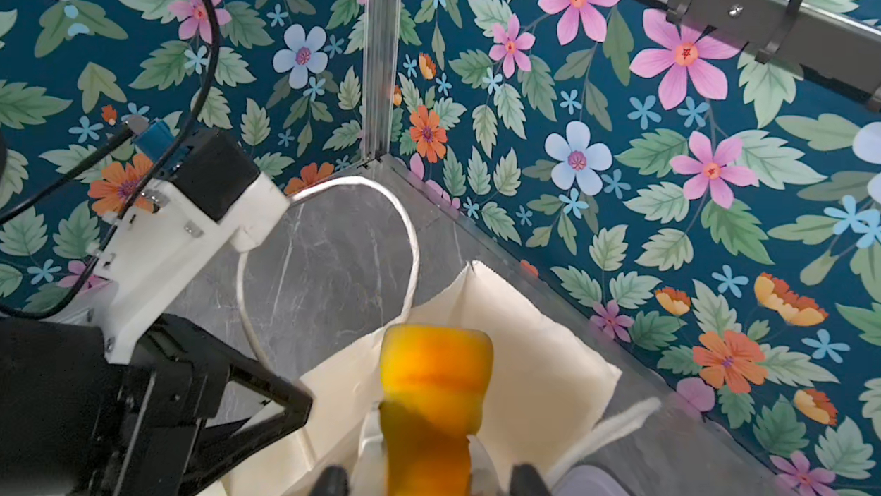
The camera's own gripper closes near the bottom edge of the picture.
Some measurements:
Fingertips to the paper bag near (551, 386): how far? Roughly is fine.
19 cm

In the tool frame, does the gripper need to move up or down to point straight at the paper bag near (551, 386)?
down

